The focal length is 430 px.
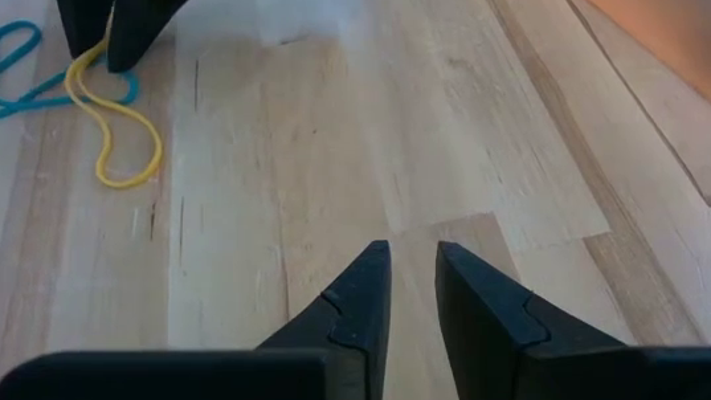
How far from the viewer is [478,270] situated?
87 millimetres

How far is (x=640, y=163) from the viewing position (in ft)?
0.598

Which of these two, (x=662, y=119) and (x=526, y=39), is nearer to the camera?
(x=662, y=119)

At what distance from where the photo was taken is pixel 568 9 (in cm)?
23.4

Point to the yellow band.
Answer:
[118, 133]

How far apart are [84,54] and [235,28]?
3.14 inches

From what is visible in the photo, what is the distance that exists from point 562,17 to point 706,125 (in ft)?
0.303

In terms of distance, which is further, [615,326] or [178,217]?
[178,217]

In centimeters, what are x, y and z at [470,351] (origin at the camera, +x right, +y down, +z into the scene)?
(2.2, 2.9, 8.1)

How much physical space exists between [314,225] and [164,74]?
12.4 centimetres

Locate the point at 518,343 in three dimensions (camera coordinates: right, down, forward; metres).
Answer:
(0.023, 0.021, 0.061)

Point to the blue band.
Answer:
[5, 66]

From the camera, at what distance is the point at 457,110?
20.5cm

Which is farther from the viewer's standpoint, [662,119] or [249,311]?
[662,119]

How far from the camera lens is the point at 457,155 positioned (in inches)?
7.57

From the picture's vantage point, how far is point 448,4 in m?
0.243

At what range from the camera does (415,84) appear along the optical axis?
215 mm

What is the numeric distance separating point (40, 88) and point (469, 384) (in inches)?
10.03

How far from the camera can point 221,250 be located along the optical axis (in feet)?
0.588
